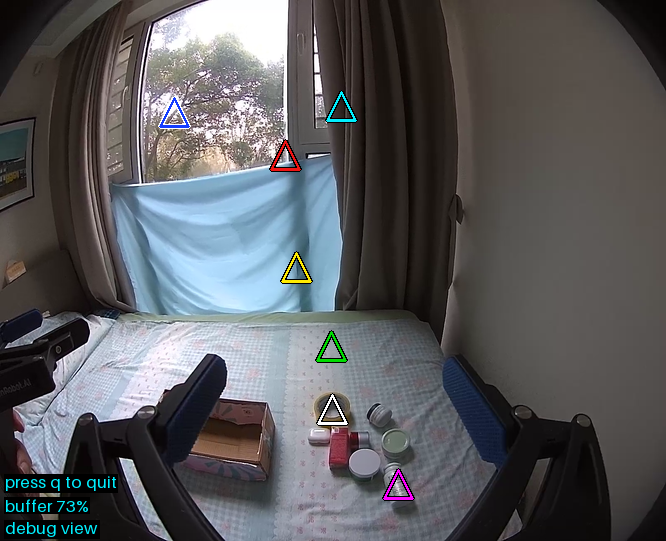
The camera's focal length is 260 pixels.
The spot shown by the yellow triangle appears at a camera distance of 124.6 centimetres.
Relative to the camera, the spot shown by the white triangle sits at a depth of 65.0 centimetres.
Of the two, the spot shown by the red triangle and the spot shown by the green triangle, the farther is the spot shown by the red triangle.
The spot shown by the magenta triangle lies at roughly 39.6 centimetres from the camera.
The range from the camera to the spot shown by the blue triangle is 88.9 centimetres.
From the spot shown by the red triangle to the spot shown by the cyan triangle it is 38.3 centimetres.
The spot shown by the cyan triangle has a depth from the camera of 78.0 centimetres.
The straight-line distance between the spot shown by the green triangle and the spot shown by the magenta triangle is 54.5 centimetres.
